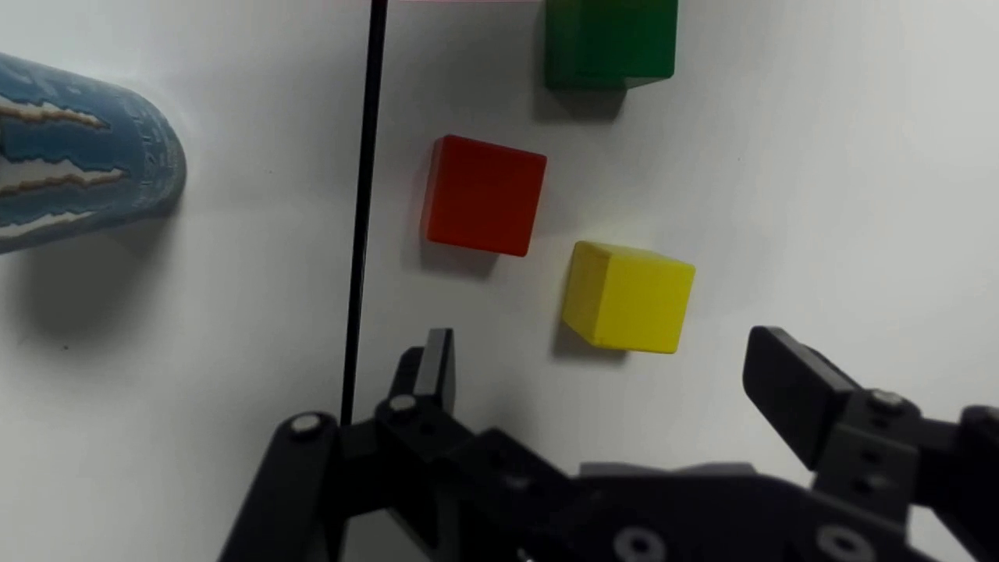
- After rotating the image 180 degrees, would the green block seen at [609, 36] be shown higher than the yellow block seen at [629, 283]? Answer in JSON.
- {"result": "no"}
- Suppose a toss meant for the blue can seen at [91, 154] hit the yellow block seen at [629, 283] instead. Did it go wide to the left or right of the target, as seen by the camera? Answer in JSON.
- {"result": "right"}
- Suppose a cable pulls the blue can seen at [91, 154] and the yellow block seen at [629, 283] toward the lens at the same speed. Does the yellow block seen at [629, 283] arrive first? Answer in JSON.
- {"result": "no"}
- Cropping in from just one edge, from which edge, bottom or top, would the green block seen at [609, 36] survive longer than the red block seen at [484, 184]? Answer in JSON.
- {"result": "bottom"}
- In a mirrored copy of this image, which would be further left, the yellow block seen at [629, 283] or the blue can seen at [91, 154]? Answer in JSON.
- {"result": "the yellow block"}
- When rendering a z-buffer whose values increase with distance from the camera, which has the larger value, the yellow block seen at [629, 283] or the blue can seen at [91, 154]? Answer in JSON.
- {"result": "the yellow block"}
